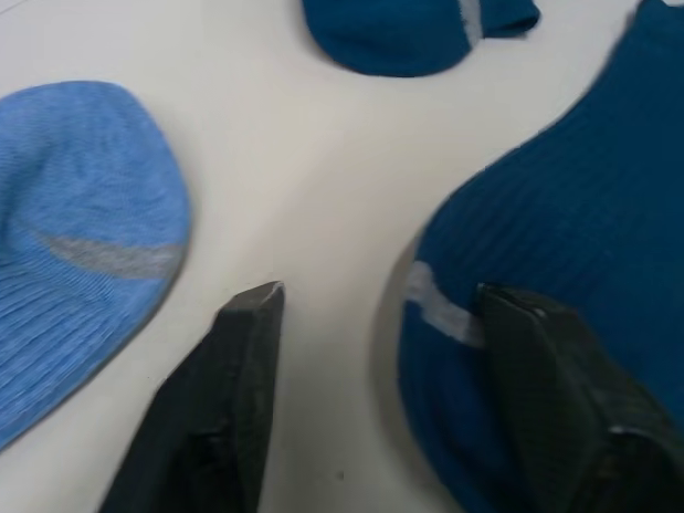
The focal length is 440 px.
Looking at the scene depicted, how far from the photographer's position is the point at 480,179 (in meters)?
0.100

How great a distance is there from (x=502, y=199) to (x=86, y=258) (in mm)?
98

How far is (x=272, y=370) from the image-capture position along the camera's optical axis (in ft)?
0.259

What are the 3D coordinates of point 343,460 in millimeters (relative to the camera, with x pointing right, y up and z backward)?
(0, -40, -85)

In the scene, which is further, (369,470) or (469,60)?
(469,60)

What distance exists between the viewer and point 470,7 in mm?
145

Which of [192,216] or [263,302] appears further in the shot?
[192,216]

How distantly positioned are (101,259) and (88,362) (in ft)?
0.083

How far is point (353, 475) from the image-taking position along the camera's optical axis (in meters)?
0.084

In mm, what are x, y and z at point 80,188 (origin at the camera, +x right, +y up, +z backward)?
(-68, 18, -112)

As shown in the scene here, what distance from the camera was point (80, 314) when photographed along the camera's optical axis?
0.096 m

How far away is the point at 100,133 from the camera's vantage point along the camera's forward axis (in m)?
0.120

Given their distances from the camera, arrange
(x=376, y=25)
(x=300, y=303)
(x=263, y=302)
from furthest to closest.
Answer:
1. (x=376, y=25)
2. (x=300, y=303)
3. (x=263, y=302)

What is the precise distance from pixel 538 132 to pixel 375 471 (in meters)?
0.104

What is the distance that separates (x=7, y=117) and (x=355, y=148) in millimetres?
96

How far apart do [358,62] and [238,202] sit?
66 mm

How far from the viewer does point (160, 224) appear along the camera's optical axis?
0.355 ft

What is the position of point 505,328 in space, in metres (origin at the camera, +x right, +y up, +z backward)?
(0.029, -0.013, -0.078)

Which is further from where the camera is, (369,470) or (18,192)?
(18,192)

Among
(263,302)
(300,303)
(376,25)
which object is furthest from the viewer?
(376,25)

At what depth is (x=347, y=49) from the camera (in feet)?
0.471

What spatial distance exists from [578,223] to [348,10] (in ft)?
0.325

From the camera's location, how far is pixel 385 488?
0.083 metres
